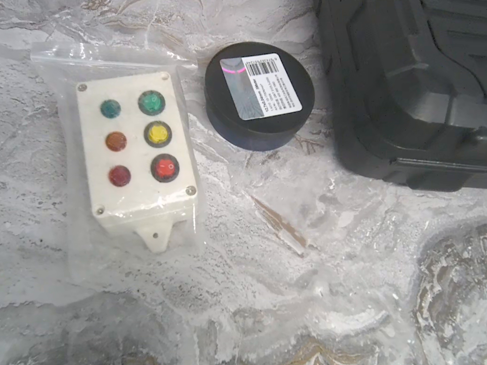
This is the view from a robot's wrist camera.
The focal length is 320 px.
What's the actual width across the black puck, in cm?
8.1 cm

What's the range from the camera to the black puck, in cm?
22.4 cm

